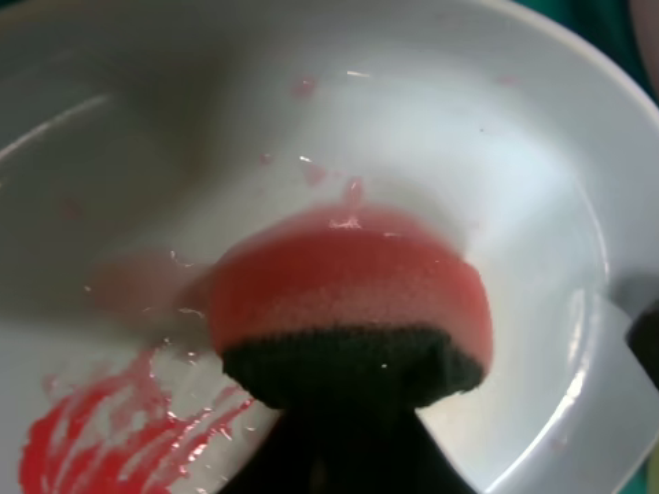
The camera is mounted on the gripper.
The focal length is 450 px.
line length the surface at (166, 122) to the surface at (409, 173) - 4.3 cm.
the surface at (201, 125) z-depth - 7.4 cm.
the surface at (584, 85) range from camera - 7.9 cm.
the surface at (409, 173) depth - 8.3 cm.
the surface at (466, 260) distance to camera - 9.5 cm.
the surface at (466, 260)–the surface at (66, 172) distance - 7.6 cm.
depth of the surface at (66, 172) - 7.3 cm.
